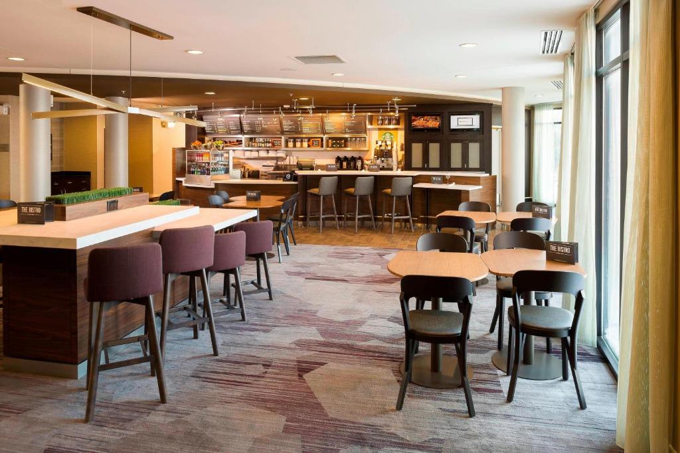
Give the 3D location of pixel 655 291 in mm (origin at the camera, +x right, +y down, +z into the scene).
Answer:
(1381, 285, 2422)

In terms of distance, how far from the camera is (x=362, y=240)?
31.7ft

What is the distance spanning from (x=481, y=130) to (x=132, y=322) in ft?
32.7

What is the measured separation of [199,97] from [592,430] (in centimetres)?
1042

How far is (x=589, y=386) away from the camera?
12.2 ft

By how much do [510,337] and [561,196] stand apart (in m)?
2.31

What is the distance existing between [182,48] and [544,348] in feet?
17.7

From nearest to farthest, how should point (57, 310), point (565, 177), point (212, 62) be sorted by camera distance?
point (57, 310), point (565, 177), point (212, 62)

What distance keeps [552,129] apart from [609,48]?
32.5 feet

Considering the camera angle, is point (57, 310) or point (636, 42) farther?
point (57, 310)

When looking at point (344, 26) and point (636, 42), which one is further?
point (344, 26)

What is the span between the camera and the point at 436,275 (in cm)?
342

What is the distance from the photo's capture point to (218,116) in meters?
13.9

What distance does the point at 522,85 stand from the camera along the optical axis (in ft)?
33.1

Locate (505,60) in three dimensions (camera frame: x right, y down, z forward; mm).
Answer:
(2282, -2304, 7656)

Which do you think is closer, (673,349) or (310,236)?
(673,349)

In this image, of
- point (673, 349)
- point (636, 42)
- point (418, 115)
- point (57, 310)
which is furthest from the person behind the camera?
point (418, 115)

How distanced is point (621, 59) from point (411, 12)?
1991 millimetres

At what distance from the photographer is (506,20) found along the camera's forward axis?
216 inches

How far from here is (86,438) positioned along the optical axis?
9.86 ft

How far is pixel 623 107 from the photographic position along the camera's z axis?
12.9ft

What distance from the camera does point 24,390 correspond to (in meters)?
3.58

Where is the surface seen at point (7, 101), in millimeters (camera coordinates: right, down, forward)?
(-6532, -2453, 10883)
